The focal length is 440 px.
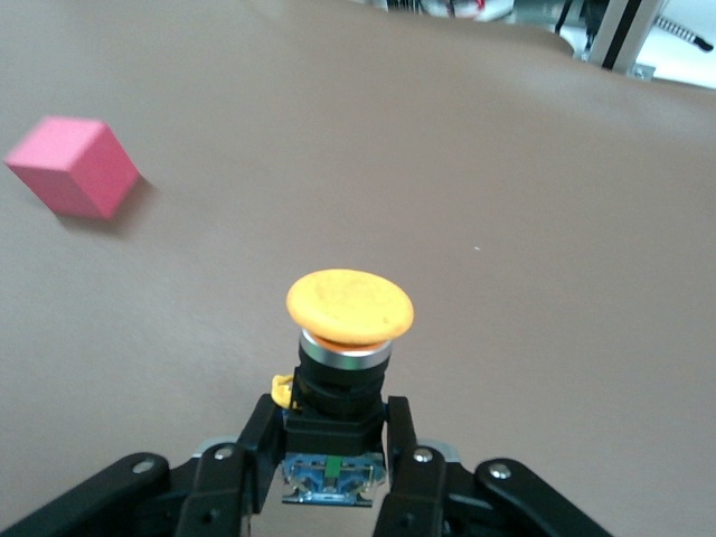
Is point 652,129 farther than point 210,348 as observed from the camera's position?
Yes

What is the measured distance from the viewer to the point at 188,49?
1.759ft

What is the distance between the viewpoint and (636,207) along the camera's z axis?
1.124 ft

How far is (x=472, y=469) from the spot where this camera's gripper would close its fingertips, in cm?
12.2

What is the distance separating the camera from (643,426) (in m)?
0.25

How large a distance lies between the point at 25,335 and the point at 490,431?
339 mm

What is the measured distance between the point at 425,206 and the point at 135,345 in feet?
0.81

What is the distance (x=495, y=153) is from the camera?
15.31 inches

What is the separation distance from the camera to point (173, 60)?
0.52 metres

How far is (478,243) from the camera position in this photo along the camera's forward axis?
1.103 feet

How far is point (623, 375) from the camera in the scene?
27.0cm

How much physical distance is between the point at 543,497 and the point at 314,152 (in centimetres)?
36.2

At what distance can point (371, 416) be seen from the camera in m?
0.14

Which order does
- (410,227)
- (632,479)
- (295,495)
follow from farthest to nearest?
1. (410,227)
2. (632,479)
3. (295,495)

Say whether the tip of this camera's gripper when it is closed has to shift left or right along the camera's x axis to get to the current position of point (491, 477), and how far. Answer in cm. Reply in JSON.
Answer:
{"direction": "right", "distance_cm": 4.2}

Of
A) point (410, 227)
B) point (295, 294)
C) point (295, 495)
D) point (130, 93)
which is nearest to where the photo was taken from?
point (295, 294)

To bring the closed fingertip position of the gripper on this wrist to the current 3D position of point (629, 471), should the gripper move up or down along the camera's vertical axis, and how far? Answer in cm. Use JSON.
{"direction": "down", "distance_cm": 4.9}

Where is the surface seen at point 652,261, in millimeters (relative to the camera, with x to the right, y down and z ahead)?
(213, -9, 314)

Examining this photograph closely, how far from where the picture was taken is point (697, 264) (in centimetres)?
30.9

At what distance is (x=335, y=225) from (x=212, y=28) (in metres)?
0.39

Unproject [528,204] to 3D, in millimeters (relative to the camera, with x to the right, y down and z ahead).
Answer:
(137, -57, 353)

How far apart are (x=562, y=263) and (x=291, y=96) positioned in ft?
1.06

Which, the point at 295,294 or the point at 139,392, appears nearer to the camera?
the point at 295,294

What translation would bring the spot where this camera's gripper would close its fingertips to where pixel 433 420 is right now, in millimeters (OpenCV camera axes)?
(54, 28, 100)

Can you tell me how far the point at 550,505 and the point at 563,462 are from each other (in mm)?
176

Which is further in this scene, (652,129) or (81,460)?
(652,129)

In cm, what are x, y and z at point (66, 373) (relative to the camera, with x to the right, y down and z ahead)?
(-20.7, 7.0, 30.1)
